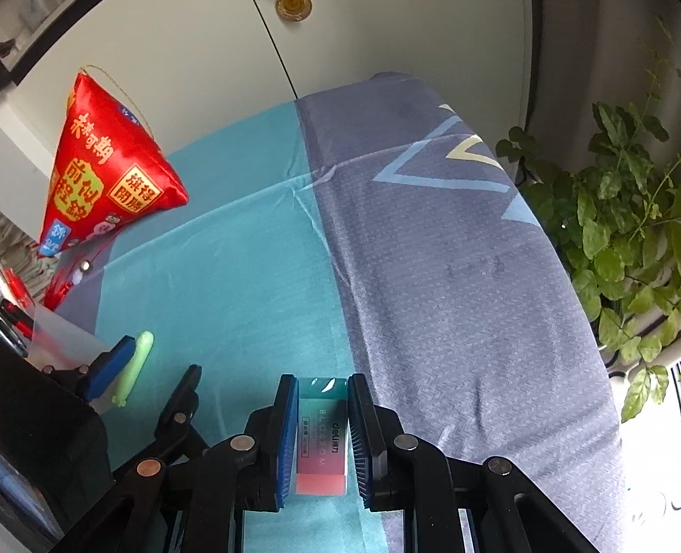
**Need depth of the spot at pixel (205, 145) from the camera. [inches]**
14.1 inches or so.

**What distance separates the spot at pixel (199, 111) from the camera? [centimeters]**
The camera is 50.7 centimeters from the spot at pixel (199, 111).

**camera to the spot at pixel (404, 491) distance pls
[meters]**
It's 0.062 meters away.

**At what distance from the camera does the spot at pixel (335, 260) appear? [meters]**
It's about 0.212 meters away.

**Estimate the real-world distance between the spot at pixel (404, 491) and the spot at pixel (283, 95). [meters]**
Approximately 0.631 meters.

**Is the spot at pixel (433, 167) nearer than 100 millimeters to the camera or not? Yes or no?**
no

